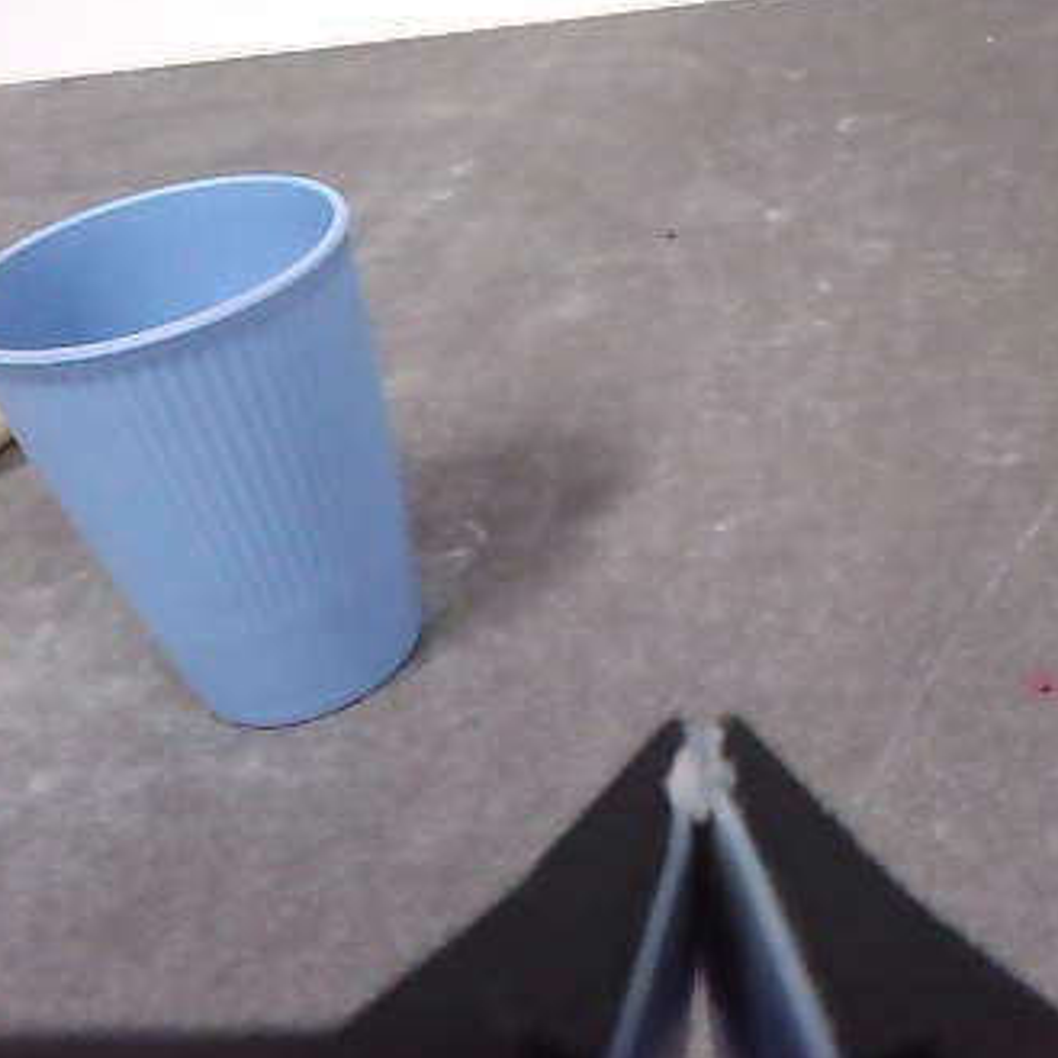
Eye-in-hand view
- Find the true width of the cup. (in centimetres)
- 7 cm
- length the cup please
(in centimetres)
- 12 cm
- depth from camera for the cup
(in centimetres)
- 29 cm
